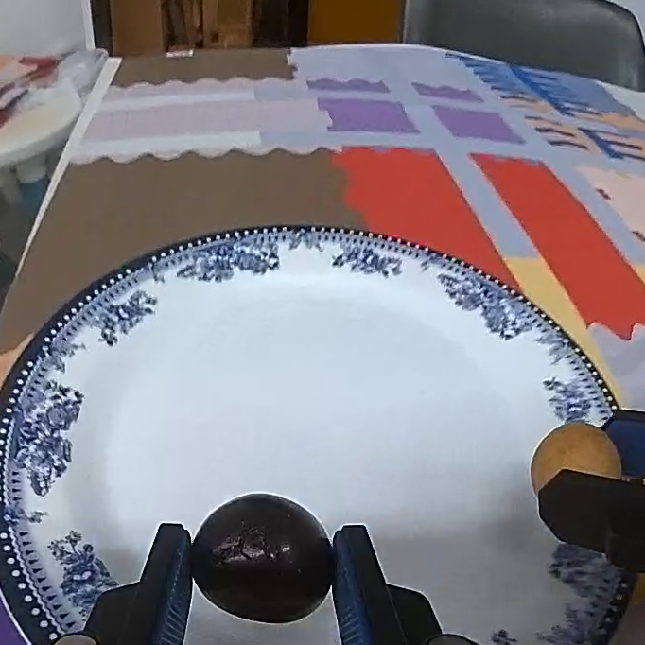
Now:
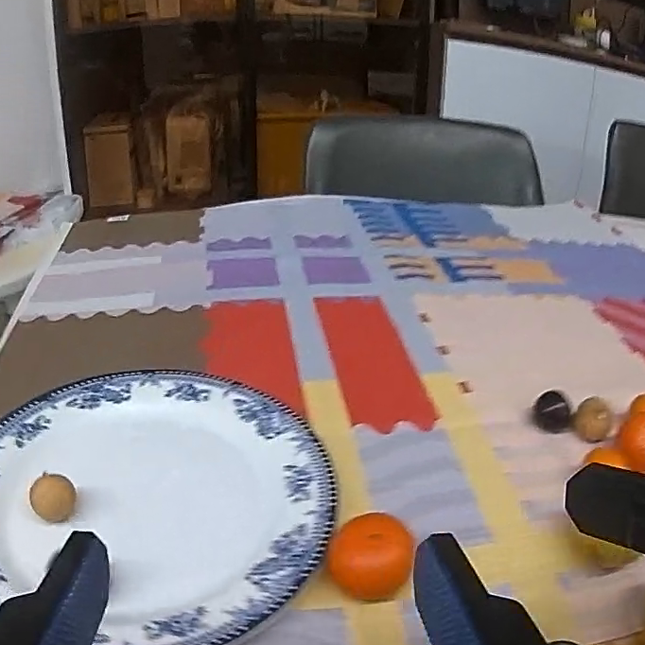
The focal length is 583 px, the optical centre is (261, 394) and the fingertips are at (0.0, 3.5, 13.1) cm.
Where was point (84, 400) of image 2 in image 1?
[206, 268]
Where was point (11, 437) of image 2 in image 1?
[94, 328]
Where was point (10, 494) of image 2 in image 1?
[105, 425]
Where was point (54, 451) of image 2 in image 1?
[167, 350]
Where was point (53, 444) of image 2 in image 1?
[164, 339]
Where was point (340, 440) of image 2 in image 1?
[586, 344]
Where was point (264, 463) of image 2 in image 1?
[510, 376]
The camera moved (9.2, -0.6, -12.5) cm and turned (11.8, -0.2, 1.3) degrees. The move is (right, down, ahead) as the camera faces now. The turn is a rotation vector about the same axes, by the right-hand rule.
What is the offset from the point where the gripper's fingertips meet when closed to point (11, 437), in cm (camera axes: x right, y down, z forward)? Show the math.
Match in image 1: (94, 328)
Lens distortion: too large to triangulate
Depth by eye ≈ 33.6 cm
Right of the camera ≈ -15.4 cm
Down from the camera ≈ 2.6 cm
From the fingertips = (right, down, depth) - fingertips = (-15.4, 2.6, 33.6) - (0.0, 3.5, 13.1) = (-15.4, -0.9, 20.5) cm
Between the fingers? no
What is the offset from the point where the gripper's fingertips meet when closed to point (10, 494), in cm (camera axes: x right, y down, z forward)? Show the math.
Match in image 1: (105, 425)
Lens distortion: too large to triangulate
Depth by eye ≈ 30.5 cm
Right of the camera ≈ -14.2 cm
Down from the camera ≈ 5.6 cm
From the fingertips = (right, down, depth) - fingertips = (-14.2, 5.6, 30.5) - (0.0, 3.5, 13.1) = (-14.2, 2.1, 17.4) cm
Between the fingers? no
